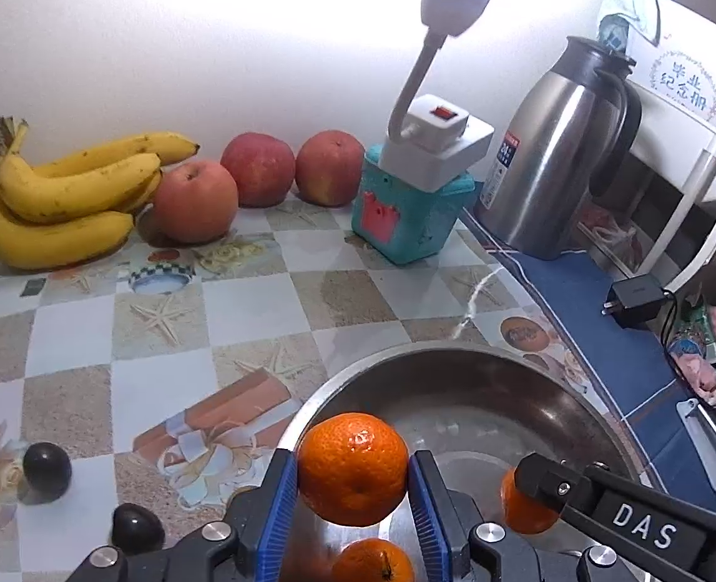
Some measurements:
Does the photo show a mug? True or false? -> False
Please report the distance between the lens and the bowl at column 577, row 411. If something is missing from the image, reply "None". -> 218 mm
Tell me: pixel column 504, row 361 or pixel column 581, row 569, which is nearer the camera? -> Pixel column 581, row 569
